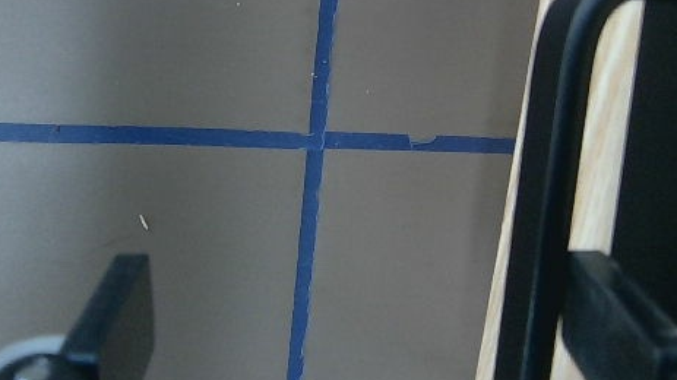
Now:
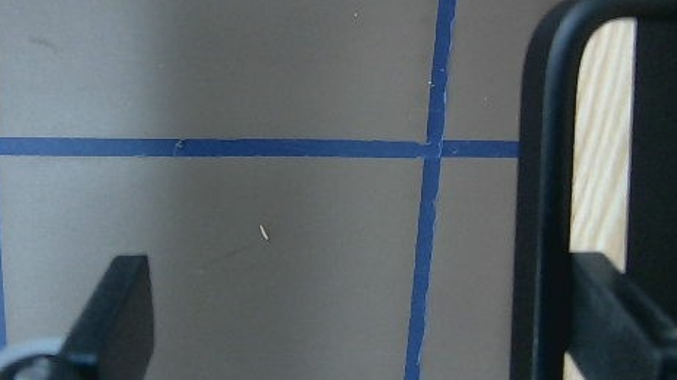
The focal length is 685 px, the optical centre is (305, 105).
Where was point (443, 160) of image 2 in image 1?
[326, 151]
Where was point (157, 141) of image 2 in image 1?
[31, 126]
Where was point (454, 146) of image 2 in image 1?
[336, 138]
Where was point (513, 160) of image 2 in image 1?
[399, 152]
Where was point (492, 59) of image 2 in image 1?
[373, 52]
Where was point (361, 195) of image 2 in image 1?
[244, 185]
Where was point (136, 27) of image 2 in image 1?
[11, 8]
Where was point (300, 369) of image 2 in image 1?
[181, 362]
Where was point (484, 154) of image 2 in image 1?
[366, 146]
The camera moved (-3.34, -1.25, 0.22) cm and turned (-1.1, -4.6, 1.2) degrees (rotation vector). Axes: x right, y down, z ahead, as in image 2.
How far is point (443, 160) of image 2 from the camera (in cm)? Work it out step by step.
Same point in image 1: (326, 151)
Lens distortion: small
With the camera's turn undone = (326, 151) rotated by (1.1, 4.6, -1.2) degrees = (382, 137)
Shift in x = 382 − 443 = -61 px
Pixels from centre = 382 − 305 = 77 px
Depth = (focal length × move right − pixels from centre × move ahead) ÷ shift = (685 × (-3.34) − 77 × 0.22) ÷ (-61) = (-2287.9 − 16.94) ÷ (-61) = -2304.84 ÷ (-61) = 37.8 cm
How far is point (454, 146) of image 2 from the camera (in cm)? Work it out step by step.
Same point in image 1: (336, 138)
Lens distortion: small
With the camera's turn undone = (336, 138) rotated by (1.1, 4.6, -1.2) degrees = (392, 124)
Shift in x = 392 − 454 = -62 px
Pixels from centre = 392 − 305 = 87 px
Depth = (focal length × move right − pixels from centre × move ahead) ÷ shift = (685 × (-3.34) − 87 × 0.22) ÷ (-62) = (-2287.9 − 19.14) ÷ (-62) = -2307.04 ÷ (-62) = 37.2 cm
